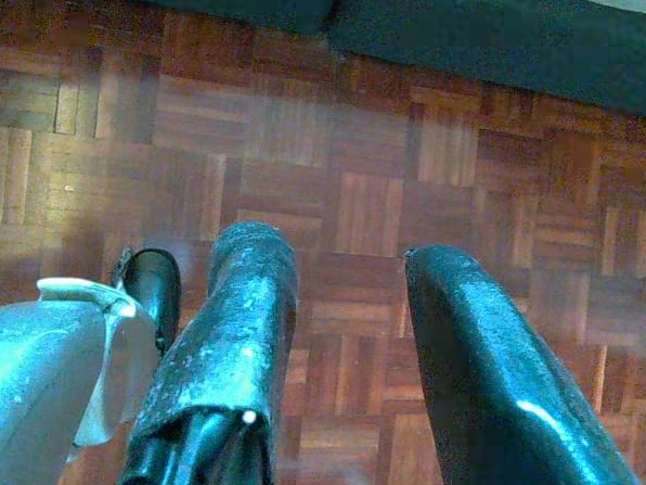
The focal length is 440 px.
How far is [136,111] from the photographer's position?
62.6 centimetres

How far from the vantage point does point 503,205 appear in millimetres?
769

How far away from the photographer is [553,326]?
0.811 meters

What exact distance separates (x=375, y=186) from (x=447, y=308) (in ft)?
2.141

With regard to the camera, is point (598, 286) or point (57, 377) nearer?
point (57, 377)

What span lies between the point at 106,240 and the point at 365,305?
40.8cm

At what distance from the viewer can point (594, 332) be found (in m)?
0.833

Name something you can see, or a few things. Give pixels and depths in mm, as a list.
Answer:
- parquet floor (363, 195): 710 mm

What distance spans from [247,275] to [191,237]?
61.1 cm

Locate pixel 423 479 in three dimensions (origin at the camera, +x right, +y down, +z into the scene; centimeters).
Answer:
(17.7, 41.6, 76.5)

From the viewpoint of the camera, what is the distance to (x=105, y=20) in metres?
0.607

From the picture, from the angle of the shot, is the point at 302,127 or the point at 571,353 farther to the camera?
the point at 571,353

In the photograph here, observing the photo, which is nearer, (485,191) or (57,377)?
(57,377)

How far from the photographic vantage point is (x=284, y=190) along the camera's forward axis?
68.1 cm

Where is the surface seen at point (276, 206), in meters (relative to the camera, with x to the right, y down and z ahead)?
(-0.072, -0.056, 0.680)

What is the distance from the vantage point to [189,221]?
65.1cm

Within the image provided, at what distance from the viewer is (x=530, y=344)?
61 mm

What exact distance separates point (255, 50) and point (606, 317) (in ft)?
2.665
